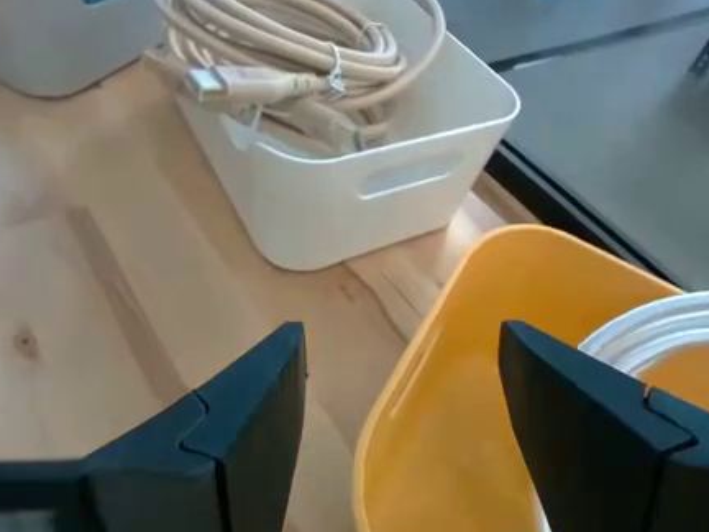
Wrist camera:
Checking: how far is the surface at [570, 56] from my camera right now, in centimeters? About 237.8 cm from the camera.
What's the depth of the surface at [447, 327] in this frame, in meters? I'd estimate 0.220 m.
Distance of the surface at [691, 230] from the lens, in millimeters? 1742 mm, roughly.
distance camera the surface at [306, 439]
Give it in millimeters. The camera is 221 mm from the surface at [306, 439].
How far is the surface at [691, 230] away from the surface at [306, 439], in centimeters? 191.2 cm
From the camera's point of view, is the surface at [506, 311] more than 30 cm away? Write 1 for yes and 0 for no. 0
